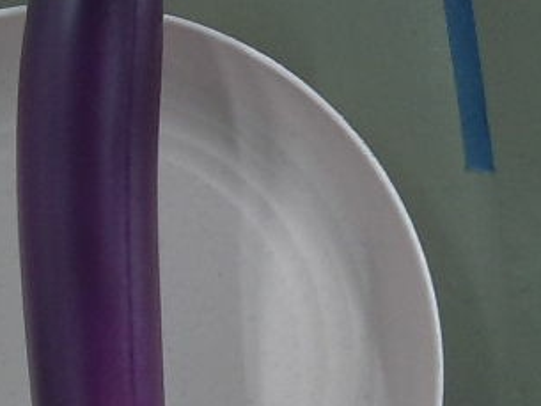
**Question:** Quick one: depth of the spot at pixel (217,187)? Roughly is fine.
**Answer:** 28 cm

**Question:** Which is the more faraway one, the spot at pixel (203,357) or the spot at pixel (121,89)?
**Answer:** The spot at pixel (203,357)

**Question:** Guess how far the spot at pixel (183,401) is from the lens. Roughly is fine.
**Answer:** 27 cm

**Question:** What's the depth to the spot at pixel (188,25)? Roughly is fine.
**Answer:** 26 cm

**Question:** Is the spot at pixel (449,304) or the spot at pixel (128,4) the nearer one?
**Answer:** The spot at pixel (128,4)

